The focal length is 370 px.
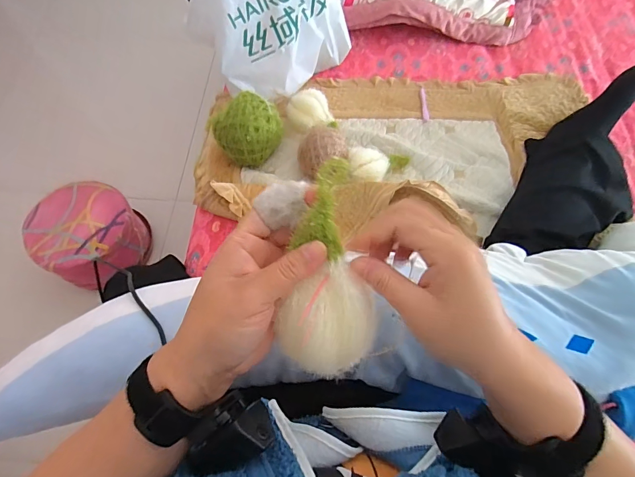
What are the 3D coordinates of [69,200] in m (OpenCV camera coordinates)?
(-0.716, -0.109, 1.055)

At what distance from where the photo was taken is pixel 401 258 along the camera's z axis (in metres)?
0.299

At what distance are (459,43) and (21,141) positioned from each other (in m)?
1.815

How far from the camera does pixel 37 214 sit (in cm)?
102.2

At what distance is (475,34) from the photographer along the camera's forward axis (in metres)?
0.919

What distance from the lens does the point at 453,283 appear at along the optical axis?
0.749 feet

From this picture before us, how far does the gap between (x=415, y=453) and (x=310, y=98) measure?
0.633m

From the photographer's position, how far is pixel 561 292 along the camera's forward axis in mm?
418

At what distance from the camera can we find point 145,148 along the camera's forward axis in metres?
2.203

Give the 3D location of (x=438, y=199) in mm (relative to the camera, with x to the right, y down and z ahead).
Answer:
(218, -70, 657)

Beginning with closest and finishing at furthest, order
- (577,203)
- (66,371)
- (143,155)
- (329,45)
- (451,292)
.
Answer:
(451,292) < (66,371) < (577,203) < (329,45) < (143,155)

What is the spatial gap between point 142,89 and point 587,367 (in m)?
2.352

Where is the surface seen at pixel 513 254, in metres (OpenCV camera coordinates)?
(0.259, 0.021, 0.482)

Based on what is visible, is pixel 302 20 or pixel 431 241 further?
pixel 302 20

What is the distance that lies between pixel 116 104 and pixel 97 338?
199.0 centimetres

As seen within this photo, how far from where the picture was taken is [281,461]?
262mm

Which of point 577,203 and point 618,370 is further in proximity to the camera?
point 577,203

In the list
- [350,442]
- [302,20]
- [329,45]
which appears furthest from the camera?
[329,45]

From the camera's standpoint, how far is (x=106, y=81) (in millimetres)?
1965

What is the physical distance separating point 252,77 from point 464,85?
492mm

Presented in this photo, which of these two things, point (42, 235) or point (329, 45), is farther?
point (42, 235)

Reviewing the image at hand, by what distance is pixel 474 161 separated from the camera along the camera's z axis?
776 millimetres

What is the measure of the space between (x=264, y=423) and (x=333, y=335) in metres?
0.083
